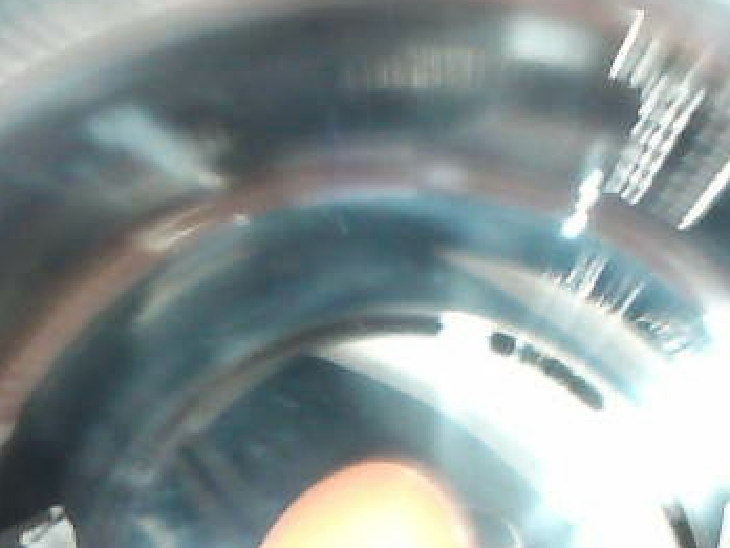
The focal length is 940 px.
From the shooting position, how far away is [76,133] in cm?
15.7

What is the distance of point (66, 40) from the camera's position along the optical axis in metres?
0.148

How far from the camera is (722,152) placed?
0.152 m

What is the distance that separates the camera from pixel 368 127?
0.574ft

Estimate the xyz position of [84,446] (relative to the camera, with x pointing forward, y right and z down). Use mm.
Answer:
(192, -56, 35)

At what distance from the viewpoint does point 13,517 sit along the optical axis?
18.2cm

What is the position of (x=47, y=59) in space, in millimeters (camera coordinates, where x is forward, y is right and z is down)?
(148, -47, -32)

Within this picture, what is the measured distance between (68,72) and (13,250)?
3.3 cm

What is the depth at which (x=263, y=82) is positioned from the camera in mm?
162

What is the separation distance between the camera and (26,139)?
15.6 cm

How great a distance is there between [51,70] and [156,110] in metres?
0.018

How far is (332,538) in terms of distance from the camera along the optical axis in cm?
19.1

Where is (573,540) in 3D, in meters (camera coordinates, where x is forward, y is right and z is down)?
(0.201, 0.046, 0.058)

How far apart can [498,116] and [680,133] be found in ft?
0.101

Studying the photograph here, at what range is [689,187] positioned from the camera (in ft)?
0.521
